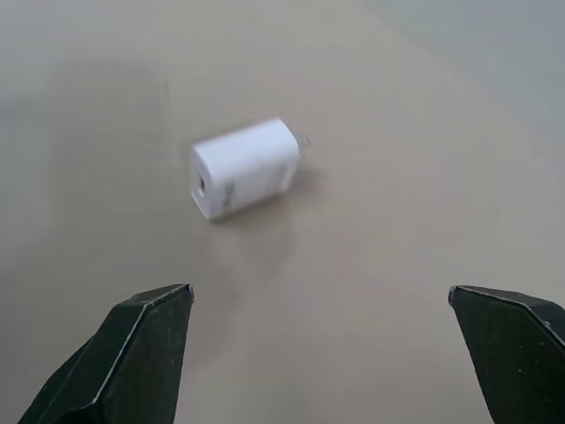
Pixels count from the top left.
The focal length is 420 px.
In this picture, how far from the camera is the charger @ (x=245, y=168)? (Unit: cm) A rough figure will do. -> 20cm
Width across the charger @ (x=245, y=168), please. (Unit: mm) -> 40mm
